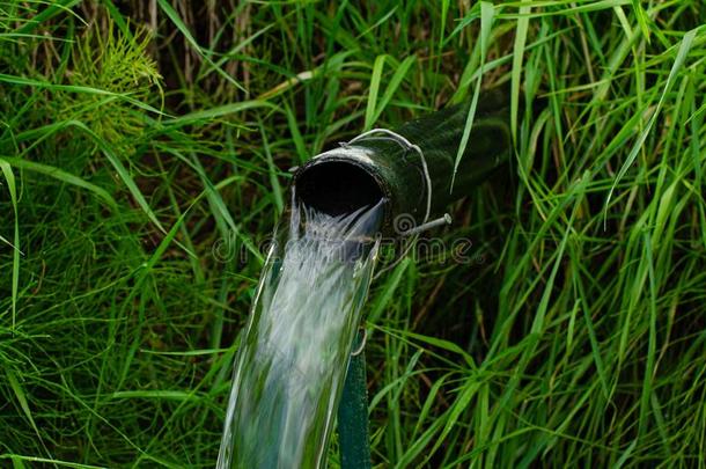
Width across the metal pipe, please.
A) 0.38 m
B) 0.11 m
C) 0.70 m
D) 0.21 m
B
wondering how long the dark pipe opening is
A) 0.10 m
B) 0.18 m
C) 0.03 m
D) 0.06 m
A
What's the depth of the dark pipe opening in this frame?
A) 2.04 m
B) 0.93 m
A
